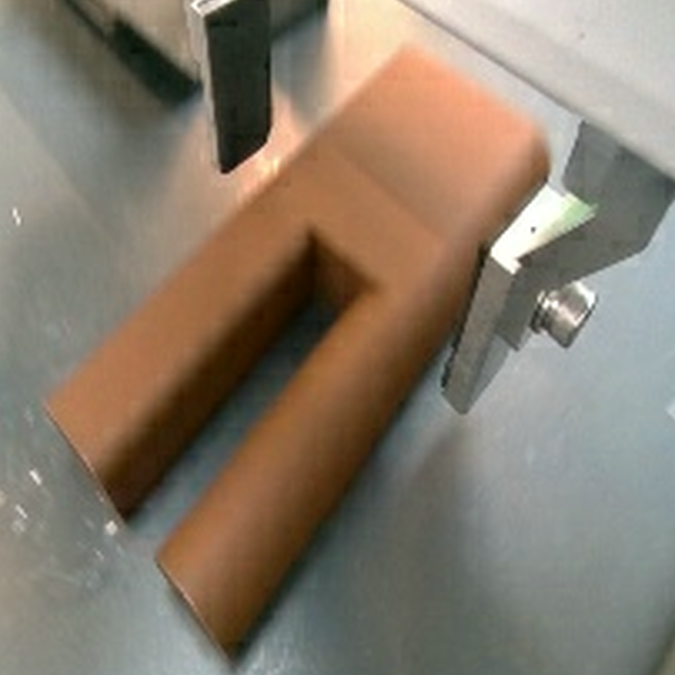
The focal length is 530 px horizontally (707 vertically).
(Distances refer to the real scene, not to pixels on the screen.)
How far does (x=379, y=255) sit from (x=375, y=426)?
3.6 centimetres

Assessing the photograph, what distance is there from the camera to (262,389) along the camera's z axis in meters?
0.151

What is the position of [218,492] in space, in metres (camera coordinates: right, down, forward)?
(-0.026, 0.026, 0.114)

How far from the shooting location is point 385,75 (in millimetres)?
182

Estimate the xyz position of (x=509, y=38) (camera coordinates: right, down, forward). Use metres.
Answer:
(0.023, -0.030, 0.071)

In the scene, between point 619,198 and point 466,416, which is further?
point 466,416

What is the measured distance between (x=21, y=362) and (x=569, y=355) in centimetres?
16.6

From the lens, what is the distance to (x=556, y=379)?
0.522 feet

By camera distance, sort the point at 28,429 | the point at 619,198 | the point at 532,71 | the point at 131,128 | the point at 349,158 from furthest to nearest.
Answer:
the point at 131,128 > the point at 349,158 > the point at 28,429 > the point at 619,198 > the point at 532,71

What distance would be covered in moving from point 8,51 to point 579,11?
9.51 inches

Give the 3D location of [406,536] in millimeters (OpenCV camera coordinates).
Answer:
(17, 38, 135)

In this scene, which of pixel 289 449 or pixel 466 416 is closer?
pixel 289 449

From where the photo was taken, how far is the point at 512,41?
0.231ft

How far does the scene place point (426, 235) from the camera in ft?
0.491

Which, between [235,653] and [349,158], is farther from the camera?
[349,158]

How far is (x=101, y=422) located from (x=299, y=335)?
63mm

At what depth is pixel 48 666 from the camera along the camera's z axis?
115 millimetres

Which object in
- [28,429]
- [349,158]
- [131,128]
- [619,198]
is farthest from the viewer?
[131,128]

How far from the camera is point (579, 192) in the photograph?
3.95 inches

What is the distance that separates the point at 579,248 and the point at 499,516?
0.199 ft

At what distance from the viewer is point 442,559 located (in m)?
0.133

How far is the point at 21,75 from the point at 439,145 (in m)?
0.175

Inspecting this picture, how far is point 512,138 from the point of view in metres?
0.170
